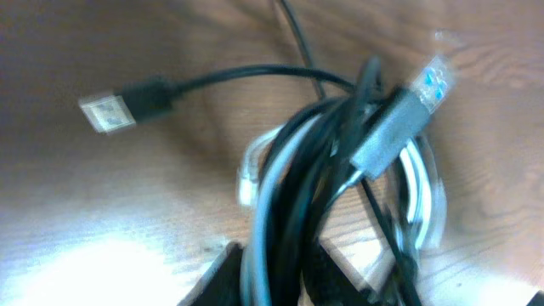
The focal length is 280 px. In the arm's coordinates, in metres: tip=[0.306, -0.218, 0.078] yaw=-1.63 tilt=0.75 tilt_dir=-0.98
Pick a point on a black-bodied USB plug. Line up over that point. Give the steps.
Black-bodied USB plug: pixel (106, 112)
Where the gripper would land: (186, 205)
Offset right in the picture ~ -0.041 m
Offset up in the picture ~ 0.053 m
Picture right, in the arm's axes = (cos(yaw), sin(yaw)) = (cos(-1.63), sin(-1.63)) = (-0.059, -0.998)
Picture up, in the arm's axes = (-sin(yaw), cos(yaw)) = (0.998, -0.059)
Move = offset right * picture right + offset up * picture up = -0.041 * (-0.059, -0.998) + 0.053 * (0.998, -0.059) = (0.055, 0.038) m
Target = tip + move = (0.306, -0.218) + (0.055, 0.038) = (0.361, -0.180) m
Distance to move = sqrt(0.055**2 + 0.038**2) = 0.067 m
Lined up before moving (within 0.02 m)? 0.067 >= 0.02, so no
